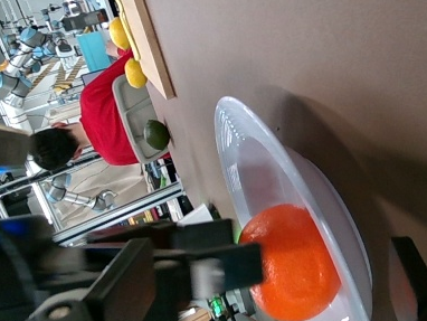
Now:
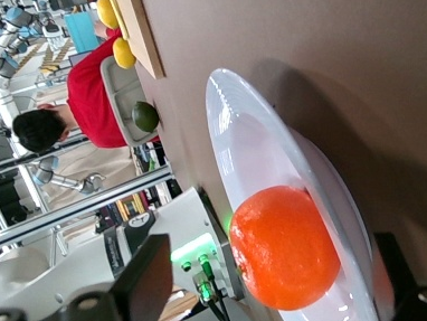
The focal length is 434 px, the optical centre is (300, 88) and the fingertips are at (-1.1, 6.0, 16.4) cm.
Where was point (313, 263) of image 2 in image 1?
[316, 277]
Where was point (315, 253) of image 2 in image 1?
[317, 268]
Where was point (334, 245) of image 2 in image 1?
[333, 261]
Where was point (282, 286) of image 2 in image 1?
[287, 299]
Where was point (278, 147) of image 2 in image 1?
[281, 168]
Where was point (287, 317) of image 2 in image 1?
out of view
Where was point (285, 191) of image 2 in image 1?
[288, 210]
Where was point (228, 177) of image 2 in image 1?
[236, 195]
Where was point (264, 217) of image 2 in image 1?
[269, 234]
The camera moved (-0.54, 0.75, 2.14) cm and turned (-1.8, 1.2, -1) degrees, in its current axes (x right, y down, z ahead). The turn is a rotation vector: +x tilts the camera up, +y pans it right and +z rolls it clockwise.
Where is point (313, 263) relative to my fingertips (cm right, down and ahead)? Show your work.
In image 1: (316, 277)
Lens distortion: small
Corrected for the turn = (316, 277) rotated by (1.8, -1.2, 1) degrees = (304, 261)
Parallax in x = 304 − 313 = -9 px, too small to triangulate
Estimated depth ≈ 22.6 cm
Right of the camera = (x − centre x) × depth ÷ focal length = (313 − 300) × 22.6 ÷ 434 = 0.7 cm
Down from the camera = (y − centre y) × depth ÷ focal length = (263 − 88) × 22.6 ÷ 434 = 9.1 cm
Offset = (right, down, depth) − fingertips = (0.7, 9.1, 22.6) − (-1.1, 6.0, 16.4) = (1.8, 3.1, 6.2) cm
Would closing now pinch that exact spot? no
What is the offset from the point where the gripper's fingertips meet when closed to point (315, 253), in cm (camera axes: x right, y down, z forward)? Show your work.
In image 1: (317, 268)
Lens distortion: small, but the shift is too small to rely on once the turn is undone
Estimated depth ≈ 22.7 cm
Right of the camera = (x − centre x) × depth ÷ focal length = (315 − 300) × 22.7 ÷ 434 = 0.8 cm
Down from the camera = (y − centre y) × depth ÷ focal length = (253 − 88) × 22.7 ÷ 434 = 8.6 cm
Offset = (right, down, depth) − fingertips = (0.8, 8.6, 22.7) − (-1.1, 6.0, 16.4) = (1.9, 2.6, 6.3) cm
Would closing now pinch that exact spot? no
